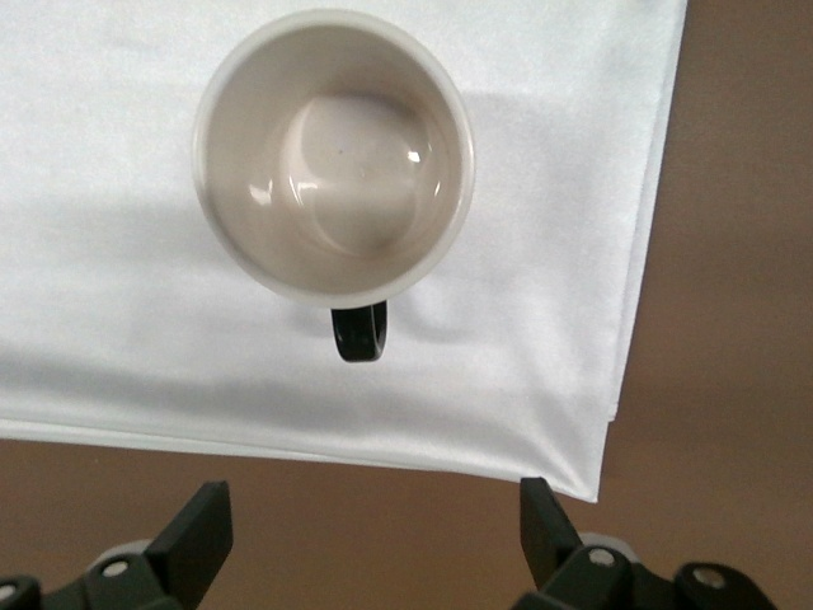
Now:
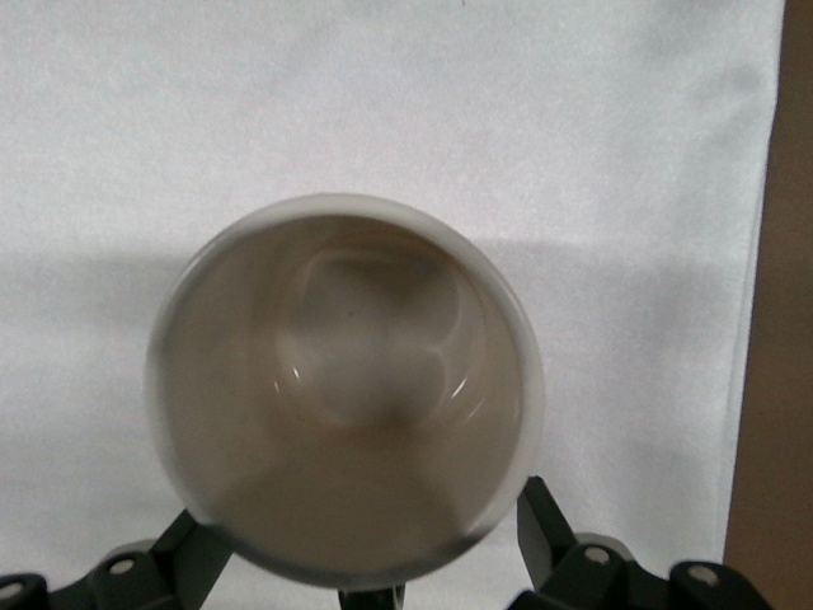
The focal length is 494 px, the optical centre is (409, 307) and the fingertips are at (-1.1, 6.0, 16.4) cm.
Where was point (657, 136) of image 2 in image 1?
out of view
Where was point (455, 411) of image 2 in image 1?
[423, 230]
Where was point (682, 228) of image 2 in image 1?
[610, 74]
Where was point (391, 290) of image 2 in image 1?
[374, 131]
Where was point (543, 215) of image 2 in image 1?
[500, 67]
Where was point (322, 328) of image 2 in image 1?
[316, 163]
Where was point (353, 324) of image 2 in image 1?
[343, 161]
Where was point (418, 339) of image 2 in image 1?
[395, 174]
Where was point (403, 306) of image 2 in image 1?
[383, 145]
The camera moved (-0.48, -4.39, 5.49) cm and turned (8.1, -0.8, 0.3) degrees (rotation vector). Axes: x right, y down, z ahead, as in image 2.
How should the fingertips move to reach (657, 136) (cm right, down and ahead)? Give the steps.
Same point in image 1: out of view, so can't triangulate
Estimated depth ≈ 17.2 cm
Right of the camera = (x - centre x) · depth / focal length = (657 - 409) · 17.2 / 494 = 8.6 cm
Down from the camera = (y - centre y) · depth / focal length = (136 - 307) · 17.2 / 494 = -6.0 cm
From the fingertips = (right, down, depth) - fingertips = (8.6, -6.0, 17.2) - (-1.1, 6.0, 16.4) = (9.7, -12.0, 0.8) cm
Is that point where the fingertips would close? no
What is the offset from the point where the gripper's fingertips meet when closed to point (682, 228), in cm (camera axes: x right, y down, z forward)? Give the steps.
Same point in image 1: (610, 74)
Lens distortion: small
Without the rotation = (610, 74) rotated by (-8.1, 0.8, -0.3) degrees = (606, 153)
Shift in x = 606 - 682 = -76 px
Pixels from centre = 606 - 409 = 197 px
Depth = (focal length · move right - pixels from centre · move ahead) / shift = (494 · (-0.48) - 197 · 5.49) / (-76) = (-237.12 - 1081.53) / (-76) = -1318.65 / (-76) = 17.4 cm
Right of the camera = (x - centre x) · depth / focal length = (682 - 409) · 17.4 / 494 = 9.6 cm
Down from the camera = (y - centre y) · depth / focal length = (228 - 307) · 17.4 / 494 = -2.8 cm
From the fingertips = (right, down, depth) - fingertips = (9.6, -2.8, 17.4) - (-1.1, 6.0, 16.4) = (10.7, -8.8, 1.0) cm
Is that point where the fingertips would close? no
